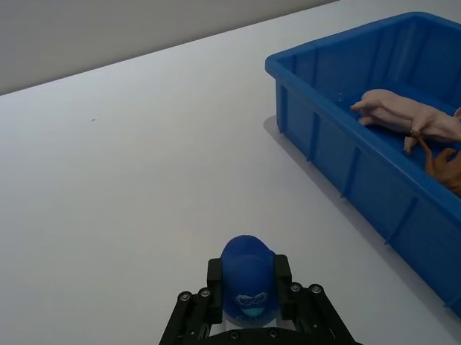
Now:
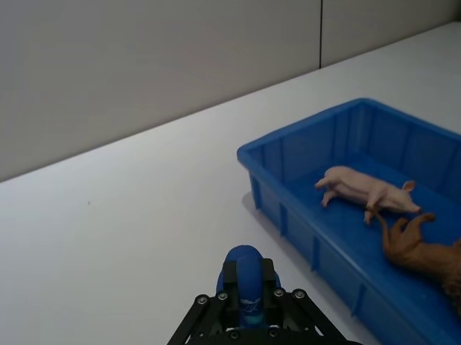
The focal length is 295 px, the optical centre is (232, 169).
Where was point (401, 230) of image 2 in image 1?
[446, 160]
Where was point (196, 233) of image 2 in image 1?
[212, 155]
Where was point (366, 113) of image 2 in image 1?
[416, 31]
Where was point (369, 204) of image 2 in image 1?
[414, 129]
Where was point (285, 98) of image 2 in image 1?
[315, 26]
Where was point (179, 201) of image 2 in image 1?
[193, 123]
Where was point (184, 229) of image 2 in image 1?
[199, 150]
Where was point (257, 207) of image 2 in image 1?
[281, 131]
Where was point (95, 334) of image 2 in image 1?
[101, 246]
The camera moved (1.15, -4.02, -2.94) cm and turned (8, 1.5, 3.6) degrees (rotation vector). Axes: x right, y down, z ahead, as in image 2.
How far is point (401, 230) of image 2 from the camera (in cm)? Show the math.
Match in image 1: (446, 160)
Lens distortion: small
With the camera's turn undone = (446, 160) rotated by (-8, -1.5, -3.6) degrees = (435, 188)
Disparity in y = 188 - 230 = -42 px
Pixels from centre = 188 - 169 = 19 px
Depth = (focal length · move down - pixels from centre · move ahead) / disparity = (295 · (-4.02) - 19 · (-2.94)) / (-42) = (-1185.9 - (-55.86)) / (-42) = -1130.04 / (-42) = 26.9 cm
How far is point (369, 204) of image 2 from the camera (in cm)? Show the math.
Match in image 1: (414, 129)
Lens distortion: small
With the camera's turn undone = (414, 129) rotated by (-8, -1.5, -3.6) degrees = (400, 160)
Disparity in y = 160 - 204 = -44 px
Pixels from centre = 160 - 169 = -9 px
Depth = (focal length · move down - pixels from centre · move ahead) / disparity = (295 · (-4.02) - (-9) · (-2.94)) / (-44) = (-1185.9 - 26.46) / (-44) = -1212.36 / (-44) = 27.6 cm
